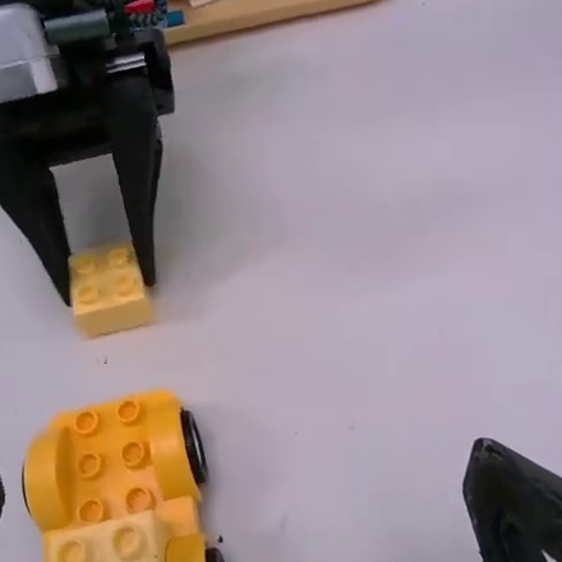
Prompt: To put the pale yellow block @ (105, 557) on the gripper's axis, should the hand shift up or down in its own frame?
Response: down

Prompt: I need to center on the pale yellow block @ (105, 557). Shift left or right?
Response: left

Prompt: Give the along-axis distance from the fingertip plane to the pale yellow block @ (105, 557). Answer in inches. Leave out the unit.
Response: 0.9

